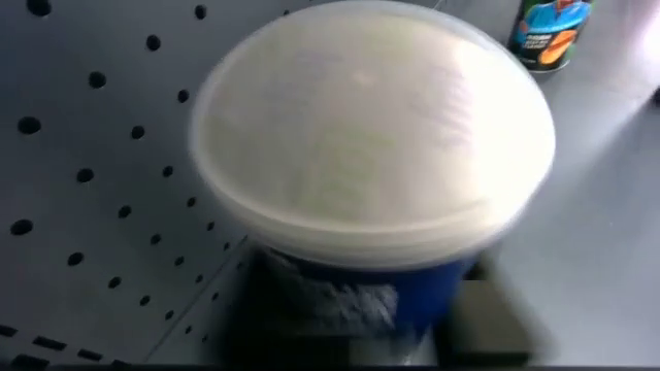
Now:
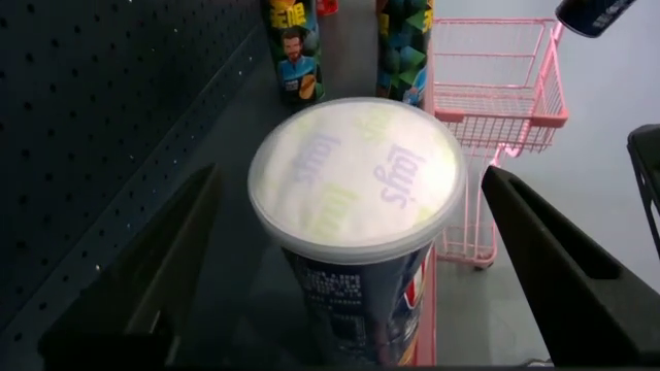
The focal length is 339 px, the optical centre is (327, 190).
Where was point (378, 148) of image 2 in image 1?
moved
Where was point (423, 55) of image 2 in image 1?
out of view
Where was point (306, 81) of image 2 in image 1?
[561, 39]
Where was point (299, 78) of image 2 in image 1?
[555, 33]
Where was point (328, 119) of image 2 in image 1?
moved
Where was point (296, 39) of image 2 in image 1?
out of view
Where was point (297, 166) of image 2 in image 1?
moved
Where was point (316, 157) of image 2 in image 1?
moved
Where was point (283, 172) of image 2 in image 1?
moved
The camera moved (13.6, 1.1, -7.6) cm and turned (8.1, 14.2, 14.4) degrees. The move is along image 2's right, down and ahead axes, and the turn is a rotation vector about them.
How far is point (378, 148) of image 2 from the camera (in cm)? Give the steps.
In image 1: it moved, so can't triangulate
Depth by eye ≈ 10.9 cm
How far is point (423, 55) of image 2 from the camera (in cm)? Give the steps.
In image 1: out of view, so can't triangulate
Depth by eye ≈ 39.6 cm
